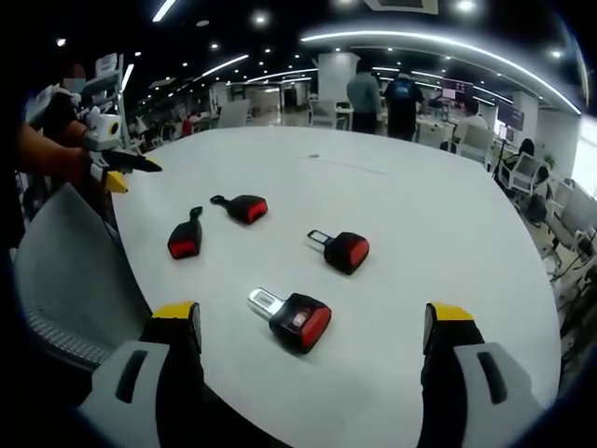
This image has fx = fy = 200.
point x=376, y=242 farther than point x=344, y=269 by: 6cm
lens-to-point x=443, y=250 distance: 27cm
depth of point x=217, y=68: 469cm
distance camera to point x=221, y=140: 120cm
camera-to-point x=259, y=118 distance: 539cm
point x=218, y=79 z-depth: 500cm
